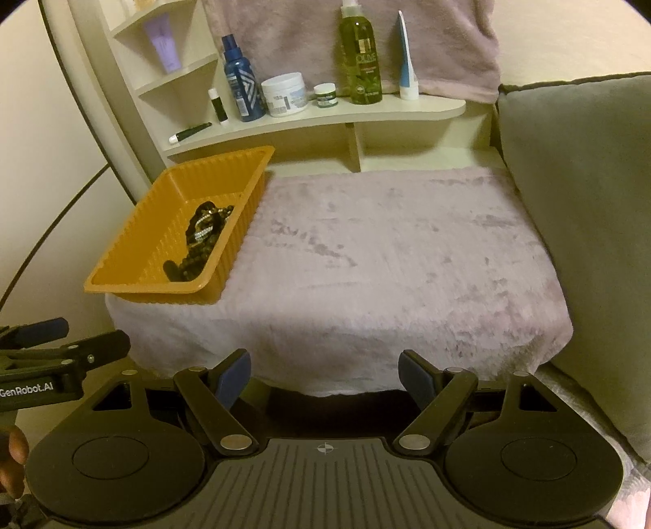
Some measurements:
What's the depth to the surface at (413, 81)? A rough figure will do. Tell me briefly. 0.35 m.
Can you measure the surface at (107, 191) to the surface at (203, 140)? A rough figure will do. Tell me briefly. Best guess: 0.33 m.
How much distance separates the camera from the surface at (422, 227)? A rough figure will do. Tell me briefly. The depth is 0.34 m.
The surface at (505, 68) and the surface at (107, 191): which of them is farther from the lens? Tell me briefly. The farther one is the surface at (107, 191).
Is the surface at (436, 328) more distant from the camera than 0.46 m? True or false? false
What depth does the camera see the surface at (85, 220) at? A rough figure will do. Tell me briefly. Looks like 0.51 m.
